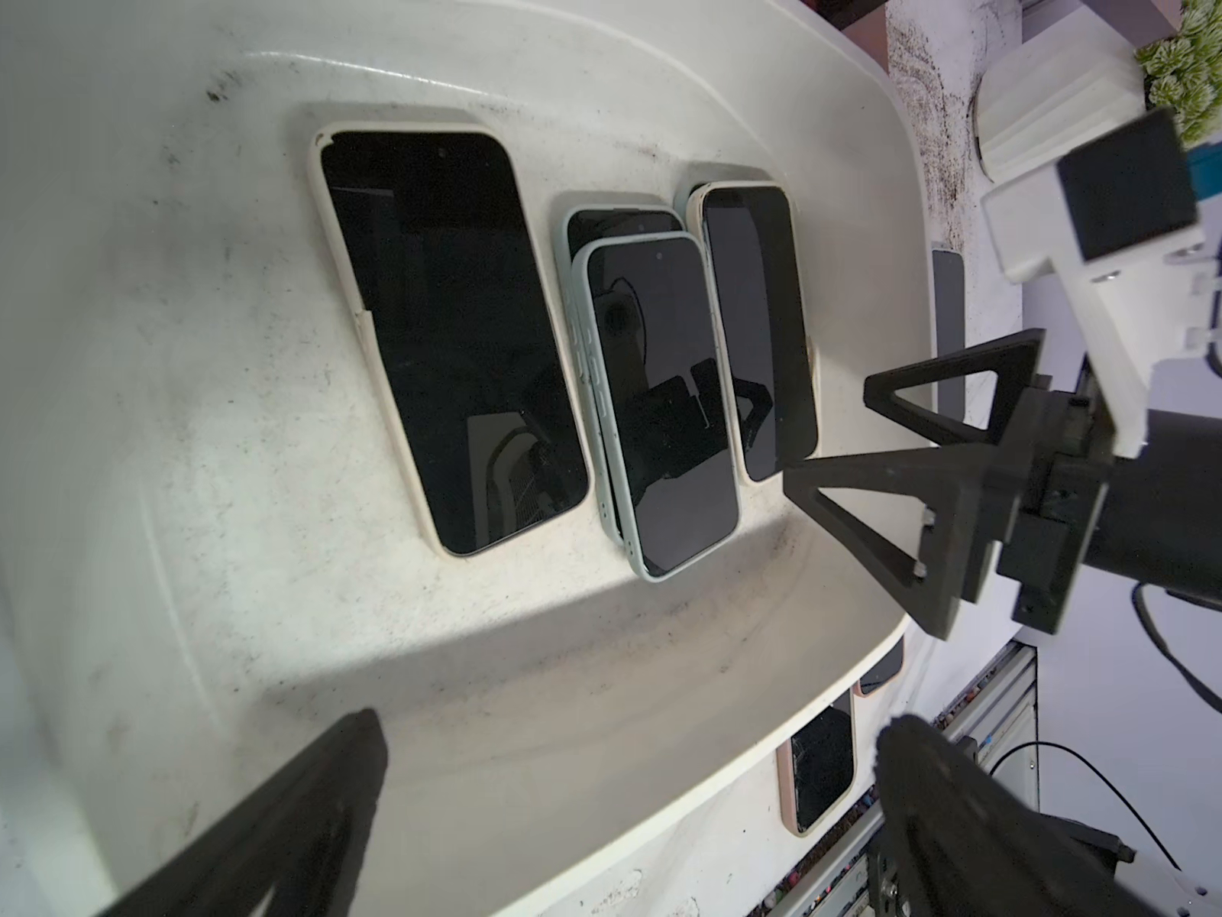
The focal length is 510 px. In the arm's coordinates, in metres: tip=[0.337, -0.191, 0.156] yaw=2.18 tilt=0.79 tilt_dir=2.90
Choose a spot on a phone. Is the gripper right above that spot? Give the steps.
Phone: pixel (417, 192)
Spot straight below the gripper: (430, 593)
Gap right in the image ≈ -0.010 m
Gap up in the image ≈ 0.141 m
Image right, in the arm's axes = (cos(yaw), sin(yaw)) = (cos(2.18), sin(2.18)) = (-0.572, 0.820)
Image up, in the arm's axes = (-sin(yaw), cos(yaw)) = (-0.820, -0.572)
Move = gap right · image right + gap up · image up = -0.010 · (-0.572, 0.820) + 0.141 · (-0.820, -0.572) = (-0.110, -0.089) m
New position = tip + move = (0.337, -0.191) + (-0.110, -0.089) = (0.227, -0.280) m
Length of the move = √((-0.110)² + (-0.089)²) = 0.141 m
Lined up (within 0.02 m)? 0.141 ≥ 0.02, so no
